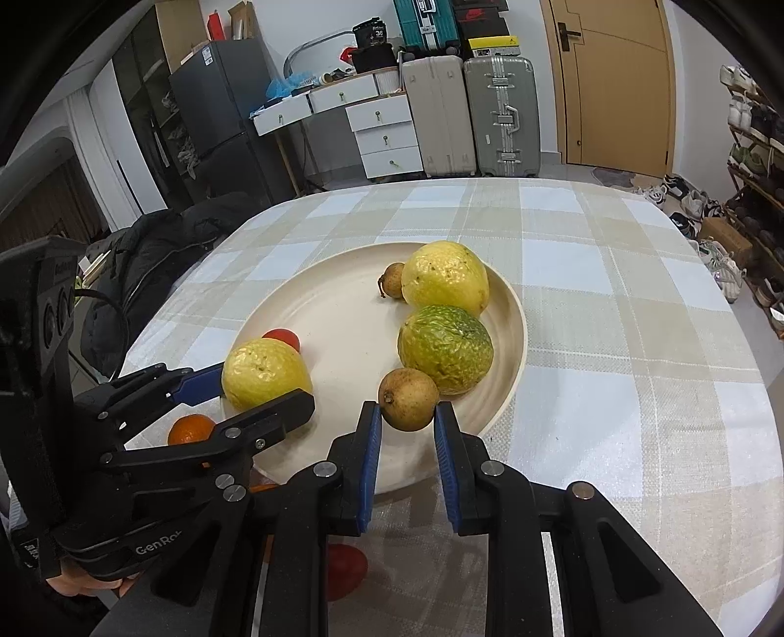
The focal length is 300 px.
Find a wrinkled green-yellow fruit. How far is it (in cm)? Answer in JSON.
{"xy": [442, 273], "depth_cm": 17.0}
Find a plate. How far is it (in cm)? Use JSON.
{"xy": [333, 306], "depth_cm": 24.6}
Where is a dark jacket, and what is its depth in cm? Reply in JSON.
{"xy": [153, 253], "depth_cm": 58.6}
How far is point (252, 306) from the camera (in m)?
0.284
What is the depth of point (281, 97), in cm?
154.9
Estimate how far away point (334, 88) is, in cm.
139.8
